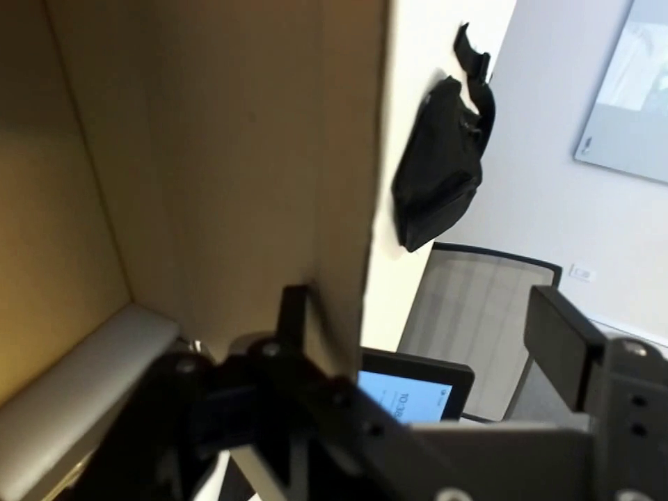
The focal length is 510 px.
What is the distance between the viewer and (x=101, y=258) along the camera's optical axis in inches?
10.33

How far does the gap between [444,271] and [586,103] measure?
1.908 meters

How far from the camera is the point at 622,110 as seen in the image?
2.594 m

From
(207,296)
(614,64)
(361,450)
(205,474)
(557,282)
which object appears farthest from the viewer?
(614,64)

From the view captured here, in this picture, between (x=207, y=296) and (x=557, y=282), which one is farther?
(x=557, y=282)

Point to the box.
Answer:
(241, 153)

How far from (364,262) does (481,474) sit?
6.5 cm

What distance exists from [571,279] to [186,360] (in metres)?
2.980

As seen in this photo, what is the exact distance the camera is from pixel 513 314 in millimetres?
1325

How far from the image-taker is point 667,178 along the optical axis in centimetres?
251.5

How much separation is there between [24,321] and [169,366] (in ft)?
0.537

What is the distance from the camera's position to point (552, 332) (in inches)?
5.77

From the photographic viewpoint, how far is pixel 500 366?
1356mm

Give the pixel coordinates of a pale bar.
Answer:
(75, 390)

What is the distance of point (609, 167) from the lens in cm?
263.5

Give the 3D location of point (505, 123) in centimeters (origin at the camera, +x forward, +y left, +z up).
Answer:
(292.4, -96.9, 72.0)

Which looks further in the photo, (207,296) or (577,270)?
(577,270)

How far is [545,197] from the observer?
111.21 inches

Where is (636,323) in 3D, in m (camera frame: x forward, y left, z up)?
(2.638, -1.535, -0.374)
